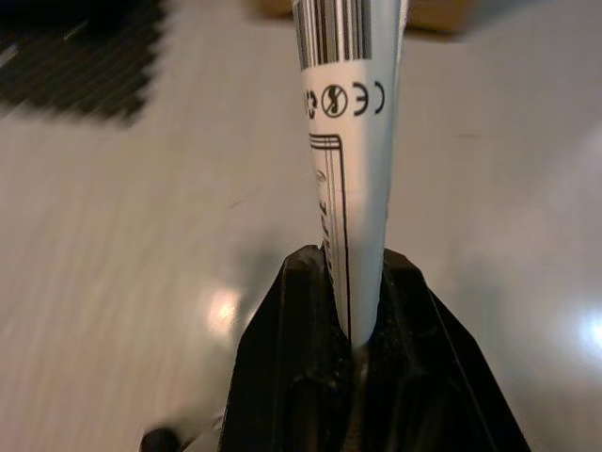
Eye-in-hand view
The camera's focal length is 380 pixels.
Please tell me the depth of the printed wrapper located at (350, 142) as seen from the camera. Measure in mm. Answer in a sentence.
The printed wrapper located at (350, 142) lies at roughly 58 mm from the camera.
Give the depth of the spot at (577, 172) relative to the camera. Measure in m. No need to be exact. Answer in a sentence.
The z-distance from the camera to the spot at (577, 172) is 0.86 m.
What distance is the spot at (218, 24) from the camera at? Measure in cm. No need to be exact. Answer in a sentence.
The estimated depth of the spot at (218, 24) from the camera is 88 cm.
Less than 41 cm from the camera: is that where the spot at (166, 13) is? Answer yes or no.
no
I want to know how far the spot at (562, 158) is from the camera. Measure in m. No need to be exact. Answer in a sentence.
The z-distance from the camera to the spot at (562, 158) is 0.86 m.
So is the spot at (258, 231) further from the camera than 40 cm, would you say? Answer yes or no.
yes
